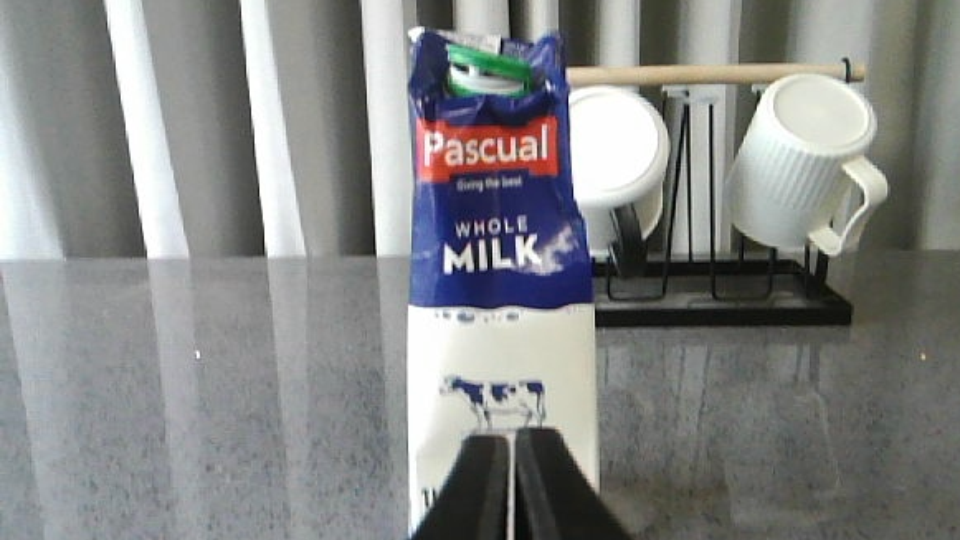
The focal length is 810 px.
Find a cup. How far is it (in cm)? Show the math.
Location: (798, 162)
Endpoints: (782, 246), (849, 88)
Size in the image = sqrt((849 - 782)^2 + (246 - 88)^2) = 172 px
Real size: about 11.3 cm
Distance = focal length * real size / size in the image = 810 * 11.3 / 172 = 53.2 cm
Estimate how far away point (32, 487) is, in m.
0.386
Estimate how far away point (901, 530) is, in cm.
34.4
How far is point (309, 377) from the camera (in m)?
0.503
